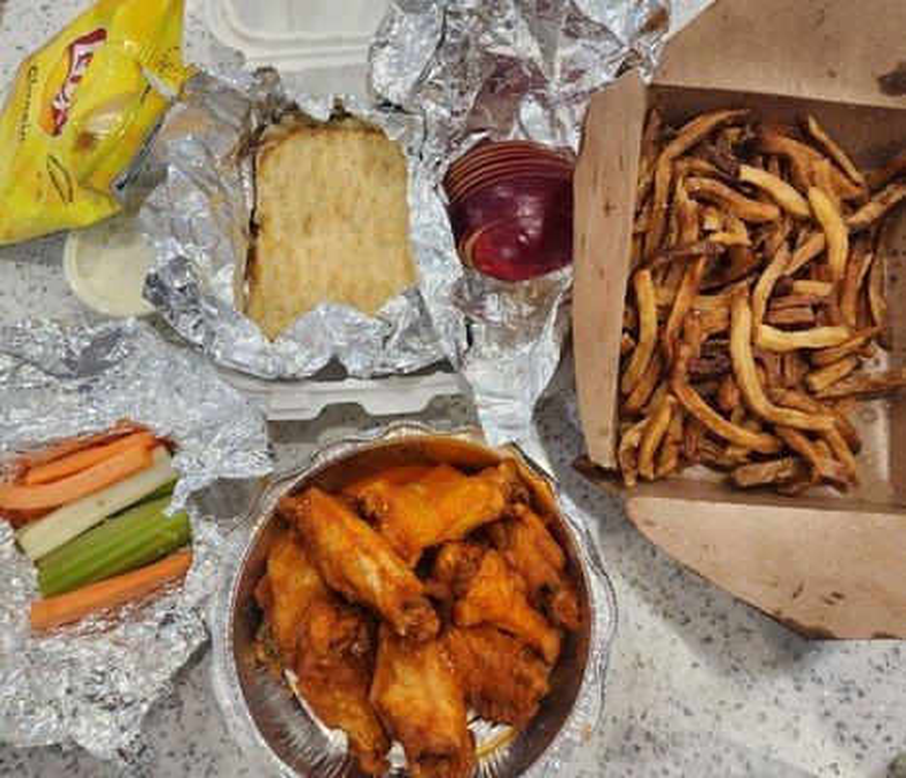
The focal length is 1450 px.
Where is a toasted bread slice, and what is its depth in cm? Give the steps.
Position in the image: (327, 222)
Opposite edges: (275, 337), (350, 121)
Size in the image = sqrt((350 - 275)^2 + (337 - 121)^2) = 229 px
Actual size ≈ 14.0 cm
Distance from the camera = focal length * actual size / size in the image = 1450 * 14.0 / 229 = 88.6 cm
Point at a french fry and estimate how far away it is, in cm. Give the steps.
Position in the image: (665, 168)
Opposite edges: (646, 255), (716, 111)
Size in the image = sqrt((716 - 646)^2 + (255 - 111)^2) = 160 px
Actual size ≈ 9.6 cm
Distance from the camera = focal length * actual size / size in the image = 1450 * 9.6 / 160 = 87.0 cm
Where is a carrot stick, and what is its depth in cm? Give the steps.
Position in the image: (107, 592)
Opposite edges: (32, 621), (191, 561)
Size in the image = sqrt((191 - 32)^2 + (621 - 561)^2) = 170 px
Actual size ≈ 9.9 cm
Distance from the camera = focal length * actual size / size in the image = 1450 * 9.9 / 170 = 84.4 cm
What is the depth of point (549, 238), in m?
0.856
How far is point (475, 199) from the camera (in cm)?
85.9
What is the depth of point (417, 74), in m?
0.869
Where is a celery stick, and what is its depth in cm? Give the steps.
Position in the image: (94, 508)
Opposite edges: (22, 549), (172, 465)
Size in the image = sqrt((172 - 22)^2 + (549 - 465)^2) = 172 px
Actual size ≈ 10.1 cm
Distance from the camera = focal length * actual size / size in the image = 1450 * 10.1 / 172 = 85.1 cm
